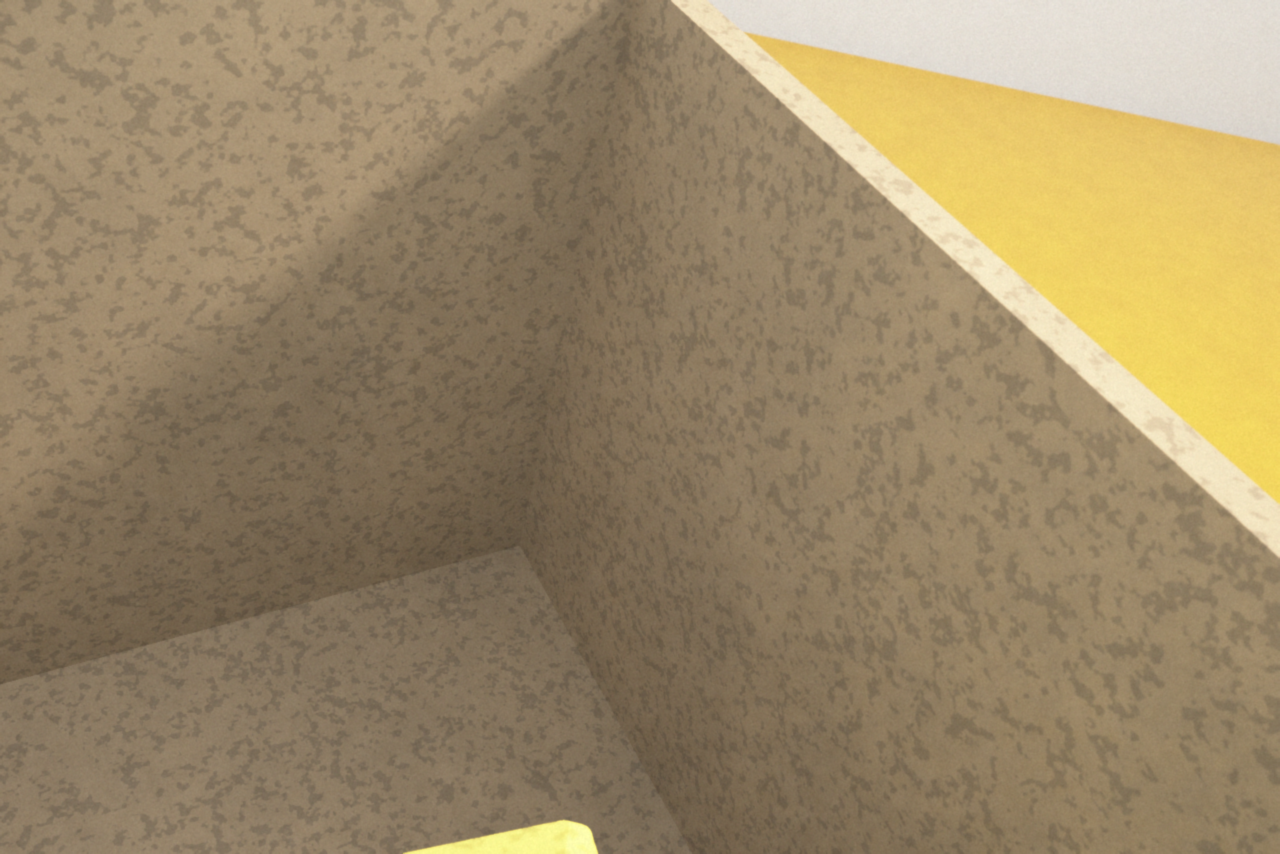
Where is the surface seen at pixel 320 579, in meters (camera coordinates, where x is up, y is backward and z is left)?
(-0.039, -0.287, 0.083)

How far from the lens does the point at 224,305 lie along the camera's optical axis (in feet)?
0.706

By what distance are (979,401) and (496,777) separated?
16.3cm

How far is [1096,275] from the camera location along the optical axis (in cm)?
234.8

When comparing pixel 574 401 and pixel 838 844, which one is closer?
pixel 838 844

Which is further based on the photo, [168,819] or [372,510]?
[372,510]

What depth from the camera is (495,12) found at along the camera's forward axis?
0.657 feet

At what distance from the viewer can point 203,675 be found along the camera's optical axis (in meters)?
0.269

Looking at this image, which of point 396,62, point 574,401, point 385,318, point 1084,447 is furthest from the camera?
point 574,401

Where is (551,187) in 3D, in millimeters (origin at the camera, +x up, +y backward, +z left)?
(51, -235, 19)

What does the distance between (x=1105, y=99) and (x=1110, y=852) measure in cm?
327.3

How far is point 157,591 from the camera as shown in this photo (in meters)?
0.261

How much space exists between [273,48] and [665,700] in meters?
0.162

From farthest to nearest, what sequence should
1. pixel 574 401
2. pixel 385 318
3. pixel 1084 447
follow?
pixel 574 401
pixel 385 318
pixel 1084 447

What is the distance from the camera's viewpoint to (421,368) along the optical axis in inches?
9.94

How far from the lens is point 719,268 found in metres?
0.206

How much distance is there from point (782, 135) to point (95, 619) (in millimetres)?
191

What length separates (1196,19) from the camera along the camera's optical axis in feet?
9.471

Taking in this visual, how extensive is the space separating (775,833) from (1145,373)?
2108 mm

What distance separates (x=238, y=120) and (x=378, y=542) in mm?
128

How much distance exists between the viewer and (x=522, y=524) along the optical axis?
313 mm

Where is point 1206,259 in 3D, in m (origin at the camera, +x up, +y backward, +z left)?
(0.380, -2.512, -1.285)

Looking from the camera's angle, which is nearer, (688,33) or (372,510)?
(688,33)
